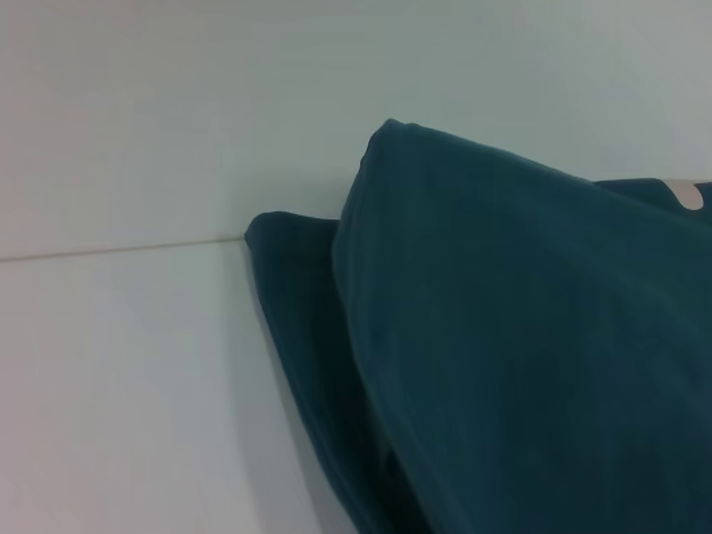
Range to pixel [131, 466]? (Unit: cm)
25.0 cm.
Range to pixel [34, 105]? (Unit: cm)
38.6 cm.
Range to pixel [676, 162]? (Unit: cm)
43.1 cm.
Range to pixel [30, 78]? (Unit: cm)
40.3 cm.
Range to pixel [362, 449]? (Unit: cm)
26.3 cm.
